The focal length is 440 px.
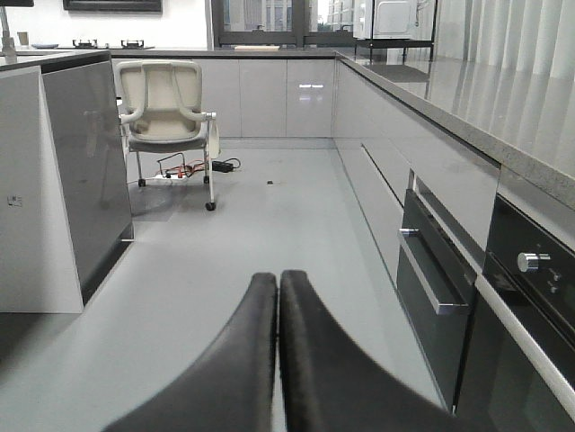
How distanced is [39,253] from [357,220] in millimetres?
1554

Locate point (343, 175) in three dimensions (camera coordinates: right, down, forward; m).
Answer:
(0.485, -0.156, 3.216)

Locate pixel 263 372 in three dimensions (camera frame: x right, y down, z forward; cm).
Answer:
(-0.2, 2.8, 7.2)

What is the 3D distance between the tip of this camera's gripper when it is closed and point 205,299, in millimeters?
1716

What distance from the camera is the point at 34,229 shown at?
1.59 meters

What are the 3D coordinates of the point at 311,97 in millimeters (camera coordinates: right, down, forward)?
(293, -840, 3772)

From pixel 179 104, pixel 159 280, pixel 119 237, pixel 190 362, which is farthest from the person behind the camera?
pixel 179 104

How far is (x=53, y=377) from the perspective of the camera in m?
1.39

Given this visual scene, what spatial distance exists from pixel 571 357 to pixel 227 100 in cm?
345.8

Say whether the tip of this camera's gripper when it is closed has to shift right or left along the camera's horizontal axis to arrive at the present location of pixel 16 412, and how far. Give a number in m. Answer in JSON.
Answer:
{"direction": "left", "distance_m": 0.739}

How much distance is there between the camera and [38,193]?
1.54 m

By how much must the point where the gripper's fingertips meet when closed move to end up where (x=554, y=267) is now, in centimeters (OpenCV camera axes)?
(41.1, 7.5, 54.1)

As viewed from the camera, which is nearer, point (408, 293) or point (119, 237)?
point (408, 293)

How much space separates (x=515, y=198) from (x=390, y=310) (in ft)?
3.32

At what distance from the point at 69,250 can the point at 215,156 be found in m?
1.13

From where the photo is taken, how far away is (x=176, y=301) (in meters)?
1.76

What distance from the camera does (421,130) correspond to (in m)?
1.30

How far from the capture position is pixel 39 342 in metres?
1.54

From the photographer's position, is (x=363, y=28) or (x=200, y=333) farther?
(x=363, y=28)

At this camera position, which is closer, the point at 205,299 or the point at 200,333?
the point at 200,333

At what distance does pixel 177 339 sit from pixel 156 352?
0.08 metres

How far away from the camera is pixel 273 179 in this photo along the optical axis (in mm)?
3156

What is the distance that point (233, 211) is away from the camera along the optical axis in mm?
2621

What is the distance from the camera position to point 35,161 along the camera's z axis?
1.50m

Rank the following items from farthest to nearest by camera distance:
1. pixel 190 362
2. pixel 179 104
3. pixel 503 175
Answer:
pixel 179 104 > pixel 190 362 > pixel 503 175

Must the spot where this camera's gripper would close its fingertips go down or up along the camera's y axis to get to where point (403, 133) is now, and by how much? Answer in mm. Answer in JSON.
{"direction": "up", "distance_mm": 242}

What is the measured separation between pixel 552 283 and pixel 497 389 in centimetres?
30.4
